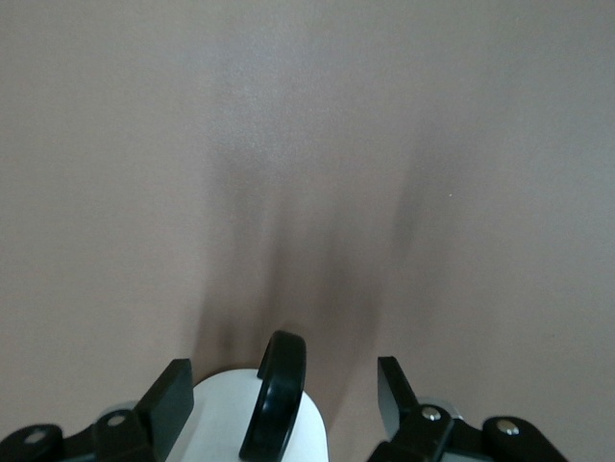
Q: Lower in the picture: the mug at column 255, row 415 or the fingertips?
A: the mug at column 255, row 415
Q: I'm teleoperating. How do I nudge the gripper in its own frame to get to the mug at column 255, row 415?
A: 10 millimetres left / 7 millimetres down / 24 millimetres back
